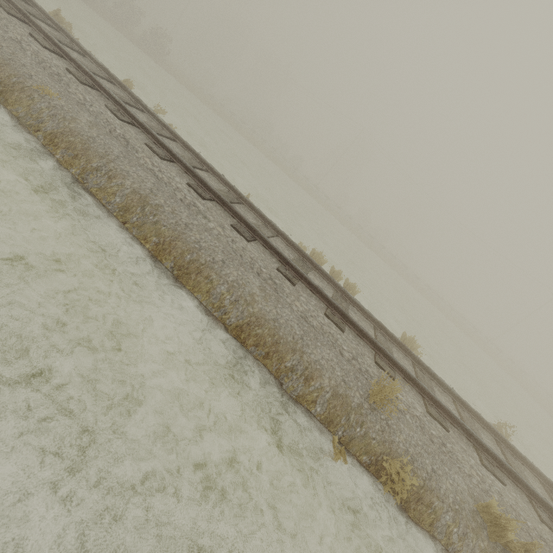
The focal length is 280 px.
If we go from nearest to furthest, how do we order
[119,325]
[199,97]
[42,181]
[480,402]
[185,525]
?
[185,525], [119,325], [42,181], [480,402], [199,97]

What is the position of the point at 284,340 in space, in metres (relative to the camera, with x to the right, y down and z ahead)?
(0.14, 1.07, 4.66)

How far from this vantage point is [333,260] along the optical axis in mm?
17406

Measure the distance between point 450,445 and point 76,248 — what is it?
758 centimetres

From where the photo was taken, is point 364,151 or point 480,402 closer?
point 480,402

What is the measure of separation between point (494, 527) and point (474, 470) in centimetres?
96

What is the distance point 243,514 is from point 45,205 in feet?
18.1

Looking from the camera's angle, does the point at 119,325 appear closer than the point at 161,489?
No

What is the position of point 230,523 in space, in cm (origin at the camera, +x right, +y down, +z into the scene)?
(-52, 276, 309)

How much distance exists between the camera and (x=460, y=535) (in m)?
4.18

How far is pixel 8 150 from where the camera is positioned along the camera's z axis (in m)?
4.91

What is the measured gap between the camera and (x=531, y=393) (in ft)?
96.6

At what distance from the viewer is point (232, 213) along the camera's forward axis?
21.5 feet

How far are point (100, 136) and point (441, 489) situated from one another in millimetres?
8805

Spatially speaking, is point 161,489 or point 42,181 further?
point 42,181

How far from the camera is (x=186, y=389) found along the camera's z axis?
3979 millimetres

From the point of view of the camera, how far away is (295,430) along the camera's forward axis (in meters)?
4.30

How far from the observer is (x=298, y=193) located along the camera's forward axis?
30891 mm

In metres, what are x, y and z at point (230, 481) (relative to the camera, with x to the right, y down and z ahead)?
(-0.57, 2.54, 3.43)

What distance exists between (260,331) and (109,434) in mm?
2392

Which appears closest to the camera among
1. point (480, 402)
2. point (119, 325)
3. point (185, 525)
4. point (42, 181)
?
point (185, 525)

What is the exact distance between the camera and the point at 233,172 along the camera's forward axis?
1747 cm
